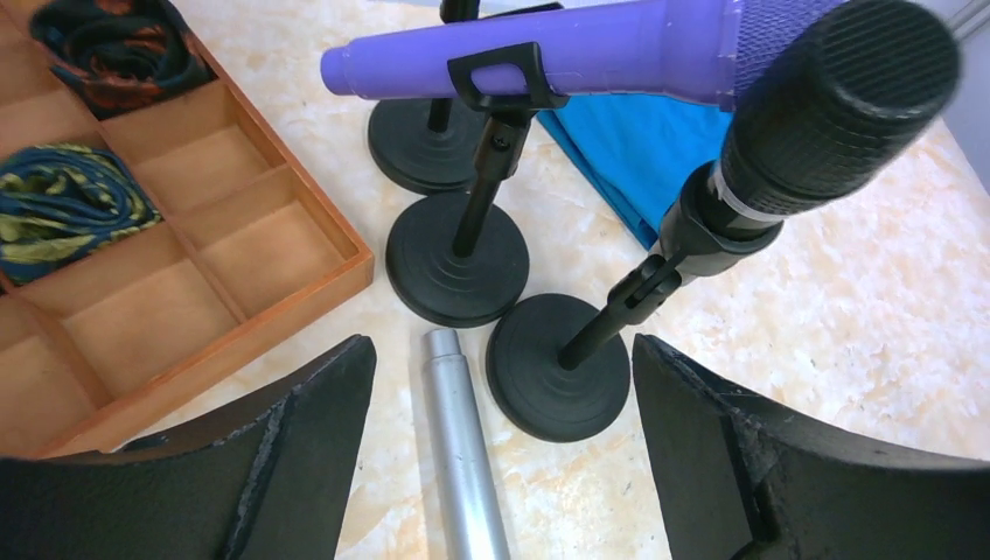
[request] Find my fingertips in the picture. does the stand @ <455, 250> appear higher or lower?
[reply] Higher
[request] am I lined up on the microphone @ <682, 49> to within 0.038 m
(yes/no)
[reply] No
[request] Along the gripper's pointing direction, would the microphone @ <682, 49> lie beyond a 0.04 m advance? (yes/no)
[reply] Yes
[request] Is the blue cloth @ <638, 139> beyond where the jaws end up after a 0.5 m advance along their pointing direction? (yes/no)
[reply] No
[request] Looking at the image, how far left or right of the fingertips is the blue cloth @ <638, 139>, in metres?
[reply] Right 0.127 m
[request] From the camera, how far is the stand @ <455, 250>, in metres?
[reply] 0.375 m
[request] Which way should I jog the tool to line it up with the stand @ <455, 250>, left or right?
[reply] Left
